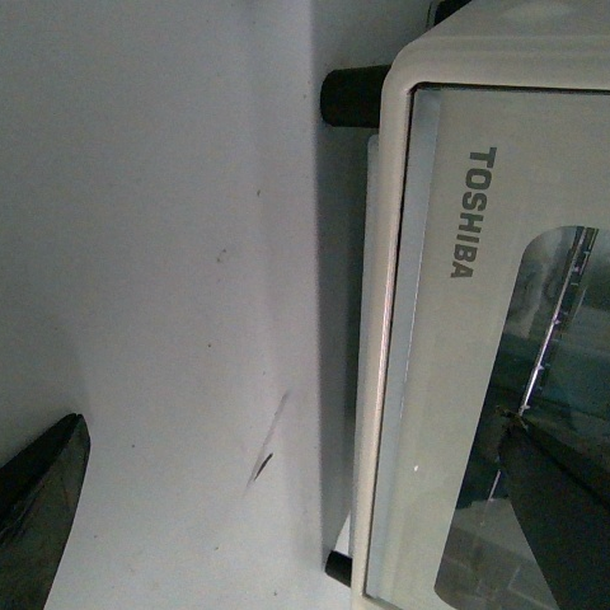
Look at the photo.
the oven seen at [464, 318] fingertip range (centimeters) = 8.9
